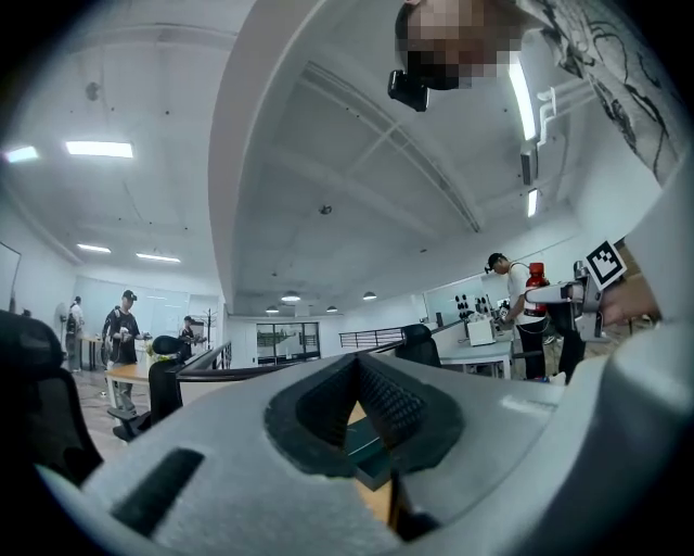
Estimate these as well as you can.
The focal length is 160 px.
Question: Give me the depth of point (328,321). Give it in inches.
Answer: 312.0 inches

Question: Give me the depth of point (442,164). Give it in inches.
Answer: 84.0 inches

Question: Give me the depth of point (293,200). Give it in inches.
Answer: 114.9 inches

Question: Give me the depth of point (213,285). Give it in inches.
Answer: 162.8 inches

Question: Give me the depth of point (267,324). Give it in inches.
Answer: 264.0 inches

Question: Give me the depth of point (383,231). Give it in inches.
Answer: 170.8 inches

